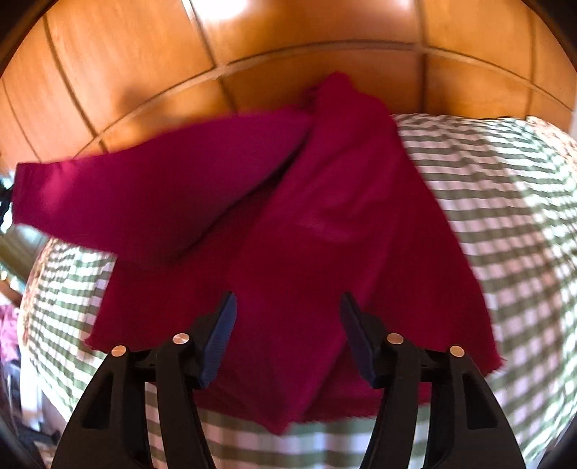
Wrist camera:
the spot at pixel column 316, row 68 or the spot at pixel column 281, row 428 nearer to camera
the spot at pixel column 281, row 428
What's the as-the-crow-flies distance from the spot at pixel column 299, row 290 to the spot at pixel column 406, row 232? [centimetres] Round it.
9 cm
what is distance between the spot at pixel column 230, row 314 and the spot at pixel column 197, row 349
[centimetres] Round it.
3 cm
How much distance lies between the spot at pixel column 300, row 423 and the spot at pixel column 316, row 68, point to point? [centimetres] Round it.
44 cm
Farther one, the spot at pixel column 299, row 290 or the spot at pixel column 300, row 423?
the spot at pixel column 299, row 290
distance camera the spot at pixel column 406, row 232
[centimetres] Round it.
16 cm
